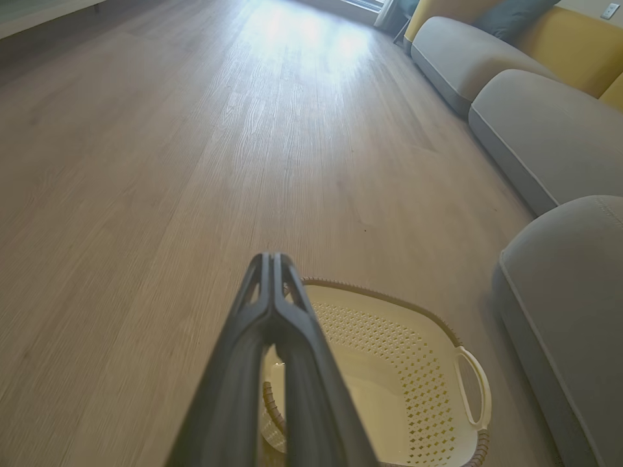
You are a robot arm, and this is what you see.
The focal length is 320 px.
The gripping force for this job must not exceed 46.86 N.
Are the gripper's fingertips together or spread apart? Together
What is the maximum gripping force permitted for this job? 46.86 N
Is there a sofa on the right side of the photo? Yes, there is.
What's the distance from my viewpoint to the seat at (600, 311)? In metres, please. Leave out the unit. 0.545
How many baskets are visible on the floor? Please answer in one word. One
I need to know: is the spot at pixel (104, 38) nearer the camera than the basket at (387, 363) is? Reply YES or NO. NO
